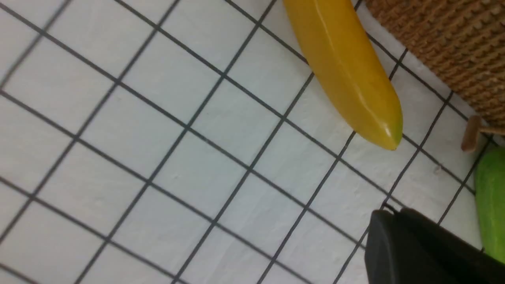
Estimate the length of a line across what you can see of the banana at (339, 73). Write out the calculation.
Real span ≈ 3.8 cm
Endpoints: (320, 83), (376, 56)
Span in the image = sqrt((376 - 320)^2 + (83 - 56)^2) = 62 px
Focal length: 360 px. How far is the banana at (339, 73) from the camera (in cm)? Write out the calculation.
Distance from the camera = focal length * real span / span in the image = 360 * 3.8 / 62 = 22.1 cm
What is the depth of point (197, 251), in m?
0.225
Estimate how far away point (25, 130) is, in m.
0.202
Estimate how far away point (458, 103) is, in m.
0.271
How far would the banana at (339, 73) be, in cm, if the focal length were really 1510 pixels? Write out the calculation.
Distance from the camera = focal length * real span / span in the image = 1510 * 3.8 / 62 = 92.5 cm
